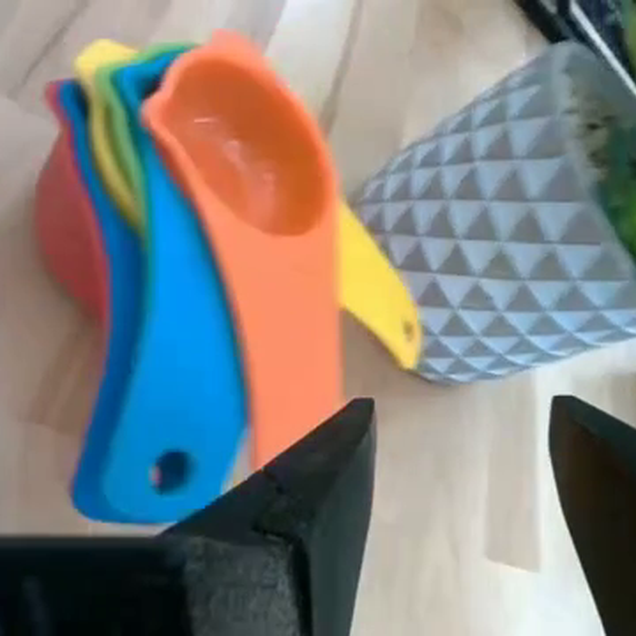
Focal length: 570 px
### After flipping this image so top swaps with bottom, is the red cup at (62,223) on the left or right?
(a) right (b) left
b

### Would the red cup at (62,223) have a smaller row number than the light blue handle at (156,382) in an image array where row 0 is the top?
(a) yes (b) no
a

